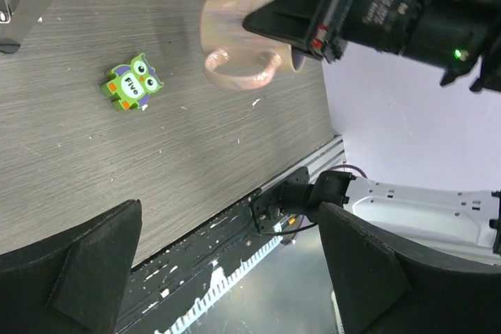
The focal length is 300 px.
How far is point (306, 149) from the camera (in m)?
0.70
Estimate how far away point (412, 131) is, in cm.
69.6
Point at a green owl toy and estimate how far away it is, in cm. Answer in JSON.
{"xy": [131, 86], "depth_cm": 36.5}
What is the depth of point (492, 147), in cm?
60.8
